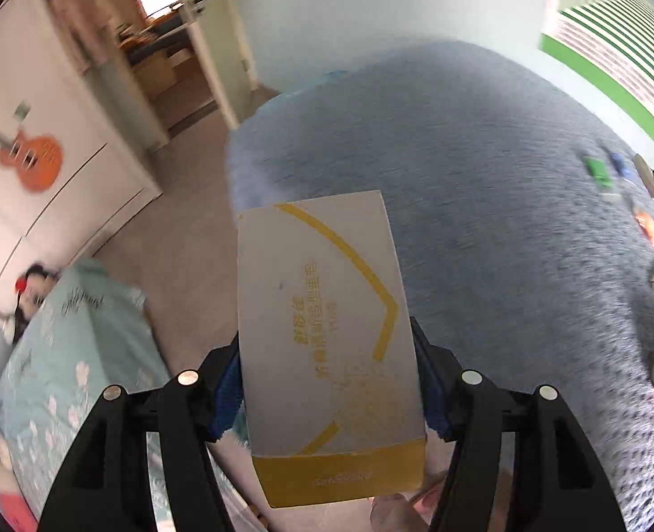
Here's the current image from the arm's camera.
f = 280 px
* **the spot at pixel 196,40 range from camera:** 867 mm.
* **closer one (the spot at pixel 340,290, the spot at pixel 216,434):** The spot at pixel 216,434.
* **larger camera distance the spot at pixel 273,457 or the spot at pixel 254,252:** The spot at pixel 254,252.
